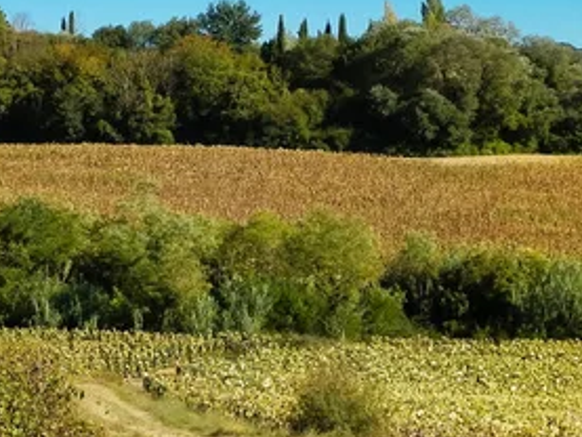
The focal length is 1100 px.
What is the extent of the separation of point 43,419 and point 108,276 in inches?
742

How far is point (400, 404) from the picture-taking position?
68.0 ft

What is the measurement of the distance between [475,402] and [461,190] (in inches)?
1529

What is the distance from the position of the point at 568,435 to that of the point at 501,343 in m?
12.4

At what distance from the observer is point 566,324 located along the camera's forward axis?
3211 centimetres

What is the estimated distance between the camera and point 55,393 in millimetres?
14120

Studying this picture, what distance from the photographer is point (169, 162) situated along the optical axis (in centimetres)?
6797

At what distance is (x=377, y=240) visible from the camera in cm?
4064

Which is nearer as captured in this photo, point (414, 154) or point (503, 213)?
point (503, 213)

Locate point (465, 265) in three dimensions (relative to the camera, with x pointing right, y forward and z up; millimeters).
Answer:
(5343, 34127, -1435)

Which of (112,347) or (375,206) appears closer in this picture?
(112,347)

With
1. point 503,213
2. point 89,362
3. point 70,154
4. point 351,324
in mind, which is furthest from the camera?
point 70,154

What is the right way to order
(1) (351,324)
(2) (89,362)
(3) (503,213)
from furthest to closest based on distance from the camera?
(3) (503,213)
(1) (351,324)
(2) (89,362)

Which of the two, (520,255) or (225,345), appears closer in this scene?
(225,345)

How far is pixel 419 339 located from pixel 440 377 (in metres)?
5.75

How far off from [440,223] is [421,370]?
960 inches

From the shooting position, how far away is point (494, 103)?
80.2m

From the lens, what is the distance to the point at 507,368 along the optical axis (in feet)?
85.9

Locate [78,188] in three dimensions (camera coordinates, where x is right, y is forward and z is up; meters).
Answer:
(-11.41, 58.59, 1.63)

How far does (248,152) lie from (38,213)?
40916 millimetres

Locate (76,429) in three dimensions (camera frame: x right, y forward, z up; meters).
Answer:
(-2.86, 14.75, -2.81)

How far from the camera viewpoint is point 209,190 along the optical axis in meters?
58.3

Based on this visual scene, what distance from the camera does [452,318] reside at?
109 ft
